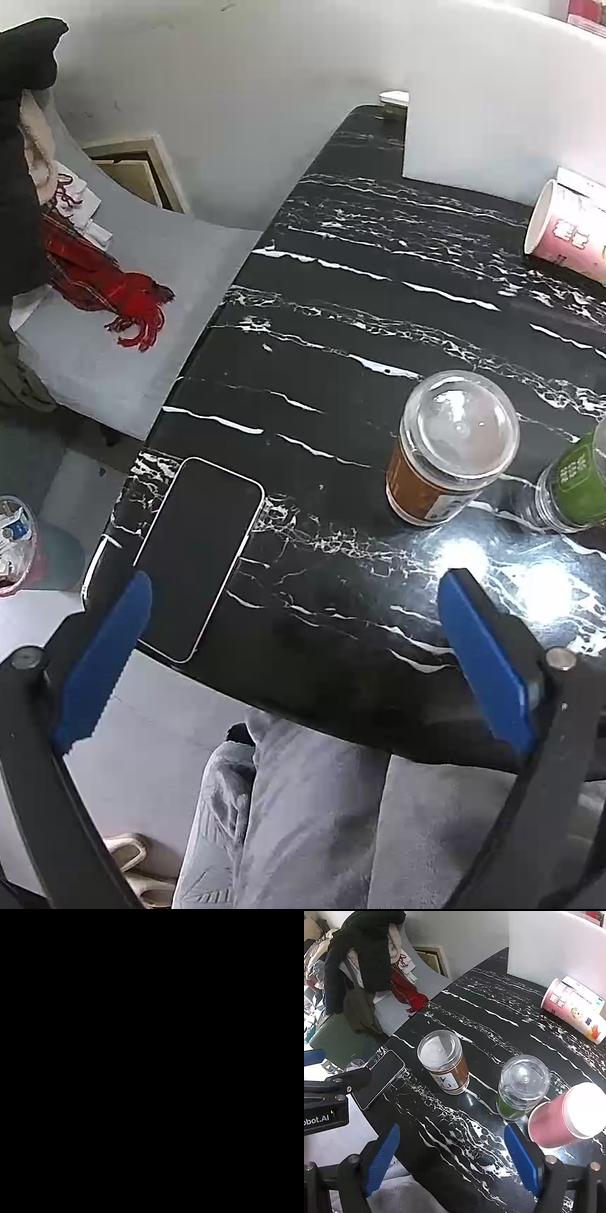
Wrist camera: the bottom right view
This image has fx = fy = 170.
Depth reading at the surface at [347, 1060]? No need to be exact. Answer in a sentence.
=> Along the camera's viewing axis, the surface at [347, 1060] is 107 cm out.
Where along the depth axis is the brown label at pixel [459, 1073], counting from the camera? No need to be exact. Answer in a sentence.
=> The distance between the lens and the brown label at pixel [459, 1073] is 25 cm.
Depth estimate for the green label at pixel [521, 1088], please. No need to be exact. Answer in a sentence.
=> Measured from the camera, the green label at pixel [521, 1088] is 17 cm away.
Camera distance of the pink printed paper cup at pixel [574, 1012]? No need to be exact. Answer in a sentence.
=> The pink printed paper cup at pixel [574, 1012] is at a depth of 29 cm.
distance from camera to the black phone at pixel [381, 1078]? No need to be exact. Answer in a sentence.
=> Relative to the camera, the black phone at pixel [381, 1078] sits at a depth of 36 cm.
